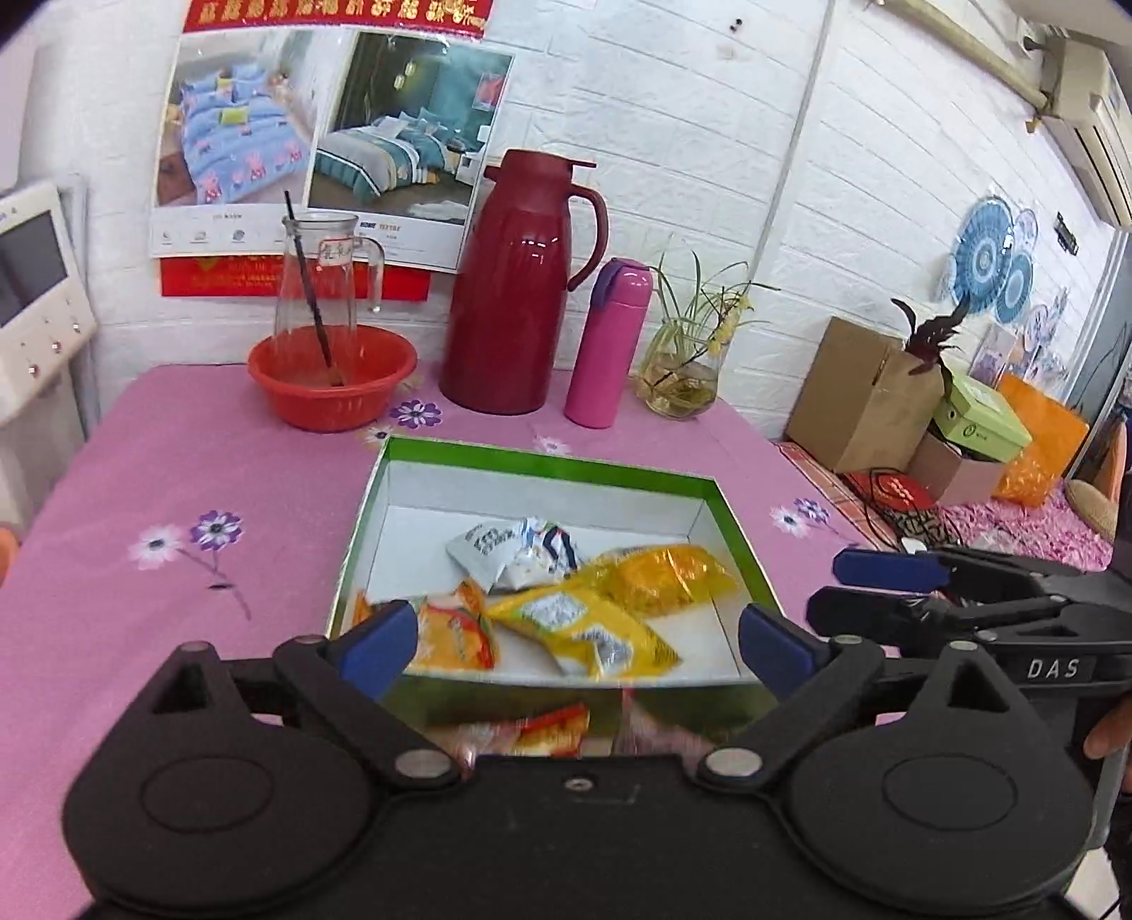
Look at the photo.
- narrower than 1 inch, the pink bottle? Return a boolean.
- false
- Which is closest to the camera between the dark red thermos jug and the green-rimmed white box?
- Pretty sure it's the green-rimmed white box.
- the white snack packet at 506,549 or the plant nearer to camera
- The white snack packet sits closer.
- What distance is the orange packet at 453,634 from the camera at? I need it in inches.
- 12.3 inches from the camera.
- Find the depth of the pink bottle. I need it in inches.
- 22.5 inches or so.
